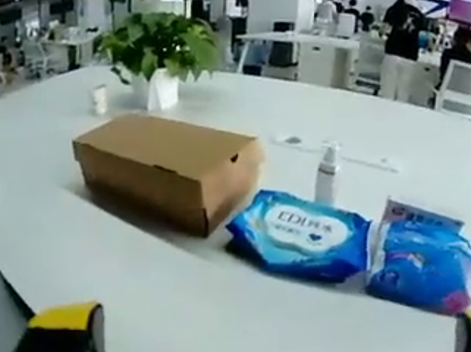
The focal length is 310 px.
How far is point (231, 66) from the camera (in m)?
5.064
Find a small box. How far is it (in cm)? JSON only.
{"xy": [187, 172], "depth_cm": 37.7}
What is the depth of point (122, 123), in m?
0.516
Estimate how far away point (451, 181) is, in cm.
59.0
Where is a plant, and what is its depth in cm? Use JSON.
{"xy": [154, 40], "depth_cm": 73.7}
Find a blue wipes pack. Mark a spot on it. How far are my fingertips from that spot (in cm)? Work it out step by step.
Where the fingertips would meet: pixel (305, 293), depth ~ 12.8 cm
Blue wipes pack: pixel (301, 238), depth ~ 37.5 cm
Forward = object depth - fingertip depth = 37.5 - 12.8 = 24.7 cm
Right of the fingertips ~ 1.6 cm
Down from the fingertips ~ 3.2 cm
Distance = sqrt(forward**2 + right**2 + down**2) = sqrt(24.7**2 + 1.6**2 + 3.2**2) = 25.0 cm
